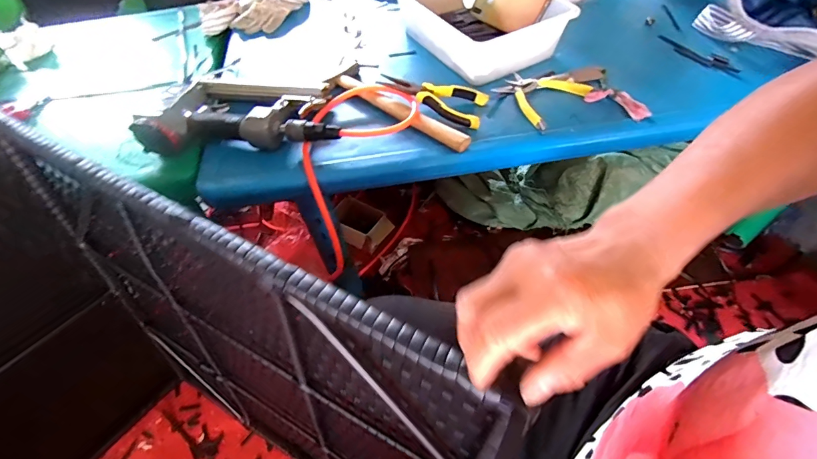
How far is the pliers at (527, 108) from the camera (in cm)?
60.2
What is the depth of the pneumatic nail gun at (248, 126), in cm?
59.1
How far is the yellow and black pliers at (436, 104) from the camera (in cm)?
59.3
